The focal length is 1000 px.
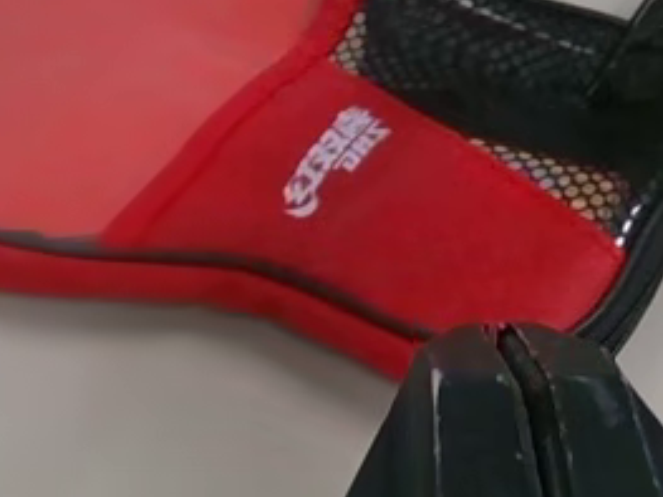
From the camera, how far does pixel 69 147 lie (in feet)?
0.900

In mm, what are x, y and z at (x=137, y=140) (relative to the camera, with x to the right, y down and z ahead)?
(-52, -29, 273)

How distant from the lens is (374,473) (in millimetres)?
74

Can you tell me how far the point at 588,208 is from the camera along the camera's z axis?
231mm

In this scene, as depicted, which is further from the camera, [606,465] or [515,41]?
[515,41]

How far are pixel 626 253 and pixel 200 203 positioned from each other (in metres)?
0.103

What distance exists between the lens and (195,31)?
0.983 feet

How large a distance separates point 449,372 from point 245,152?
0.605 ft

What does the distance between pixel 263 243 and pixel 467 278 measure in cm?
4.9

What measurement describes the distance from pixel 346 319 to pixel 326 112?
0.067 metres

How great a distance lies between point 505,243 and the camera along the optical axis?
227 millimetres

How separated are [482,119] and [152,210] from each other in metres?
0.086

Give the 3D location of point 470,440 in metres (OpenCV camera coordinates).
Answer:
(0.010, 0.014, 0.071)

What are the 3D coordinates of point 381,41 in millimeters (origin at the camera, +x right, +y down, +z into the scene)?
(14, -57, 275)

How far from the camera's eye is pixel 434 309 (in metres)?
0.217

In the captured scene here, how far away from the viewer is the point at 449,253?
0.227 metres

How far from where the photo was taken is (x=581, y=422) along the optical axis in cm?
7.2

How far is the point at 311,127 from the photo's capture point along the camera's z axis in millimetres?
260

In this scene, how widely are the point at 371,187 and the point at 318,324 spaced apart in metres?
0.040
